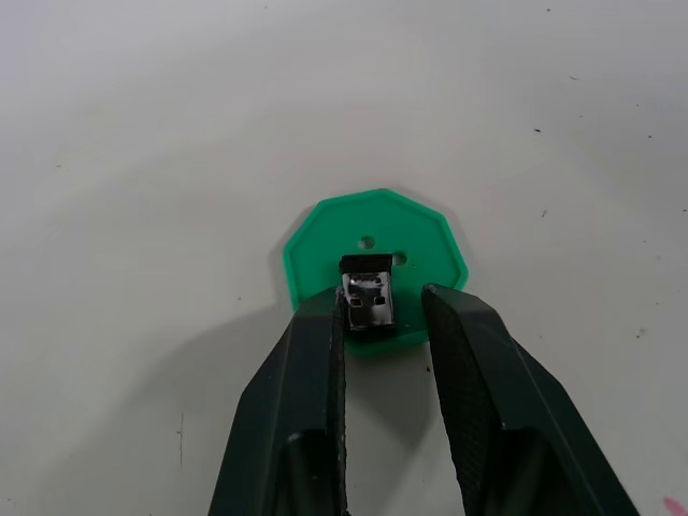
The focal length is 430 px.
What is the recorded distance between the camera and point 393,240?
11.7cm

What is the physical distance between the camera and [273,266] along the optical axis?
118mm

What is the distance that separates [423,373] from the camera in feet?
0.328

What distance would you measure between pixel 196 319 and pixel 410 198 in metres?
0.071

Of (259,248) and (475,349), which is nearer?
(475,349)

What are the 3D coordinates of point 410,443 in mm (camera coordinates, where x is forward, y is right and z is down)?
(93, 14, 41)

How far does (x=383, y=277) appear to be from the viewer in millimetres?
105

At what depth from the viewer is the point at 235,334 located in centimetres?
10.9

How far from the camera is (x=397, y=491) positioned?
8.8 centimetres

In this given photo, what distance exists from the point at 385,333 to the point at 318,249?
0.098 feet

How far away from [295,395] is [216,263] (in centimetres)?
6.6

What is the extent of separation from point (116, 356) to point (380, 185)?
88 millimetres

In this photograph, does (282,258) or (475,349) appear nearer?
(475,349)

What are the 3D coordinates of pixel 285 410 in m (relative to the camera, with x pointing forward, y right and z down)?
(0.061, -0.009, 0.022)

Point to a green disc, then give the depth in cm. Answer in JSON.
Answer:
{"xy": [425, 237], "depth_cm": 11.8}

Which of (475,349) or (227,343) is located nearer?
(475,349)

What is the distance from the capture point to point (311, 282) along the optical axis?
0.365 ft

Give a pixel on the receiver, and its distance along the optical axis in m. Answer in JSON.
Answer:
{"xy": [366, 297], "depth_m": 0.103}

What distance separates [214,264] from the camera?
0.119 metres
